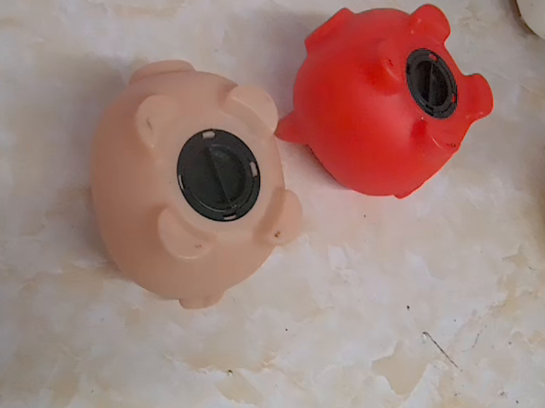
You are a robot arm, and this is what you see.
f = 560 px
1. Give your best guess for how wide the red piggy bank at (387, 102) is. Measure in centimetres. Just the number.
11.4
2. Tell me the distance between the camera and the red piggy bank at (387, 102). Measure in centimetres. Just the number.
32.9
